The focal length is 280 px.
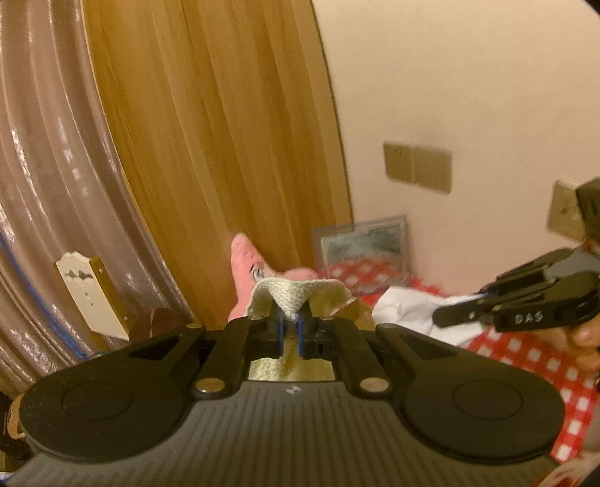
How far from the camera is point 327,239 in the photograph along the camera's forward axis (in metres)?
0.628

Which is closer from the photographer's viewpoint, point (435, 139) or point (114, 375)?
point (114, 375)

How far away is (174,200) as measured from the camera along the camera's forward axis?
50.7 cm

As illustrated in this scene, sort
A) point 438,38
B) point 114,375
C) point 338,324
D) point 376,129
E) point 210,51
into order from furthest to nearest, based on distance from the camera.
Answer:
point 376,129 → point 210,51 → point 438,38 → point 338,324 → point 114,375

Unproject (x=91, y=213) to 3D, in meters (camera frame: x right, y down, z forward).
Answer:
(-0.960, -0.114, 1.082)

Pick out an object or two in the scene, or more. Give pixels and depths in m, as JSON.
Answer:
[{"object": "cream towel", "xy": [297, 295], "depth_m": 0.133}]

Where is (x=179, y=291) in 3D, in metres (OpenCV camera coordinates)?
(-0.249, 0.120, 0.574)

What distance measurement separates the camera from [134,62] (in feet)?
1.204

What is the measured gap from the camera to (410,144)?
0.521 m

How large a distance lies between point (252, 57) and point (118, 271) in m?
1.227

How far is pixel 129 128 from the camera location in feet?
1.347

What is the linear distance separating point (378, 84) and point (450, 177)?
0.798 ft

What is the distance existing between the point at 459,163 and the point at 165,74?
568mm

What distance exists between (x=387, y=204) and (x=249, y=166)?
1.132 ft

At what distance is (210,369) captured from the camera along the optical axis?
65mm

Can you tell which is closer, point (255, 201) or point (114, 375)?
point (114, 375)

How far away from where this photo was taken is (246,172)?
1.882 feet

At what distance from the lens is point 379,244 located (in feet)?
2.029
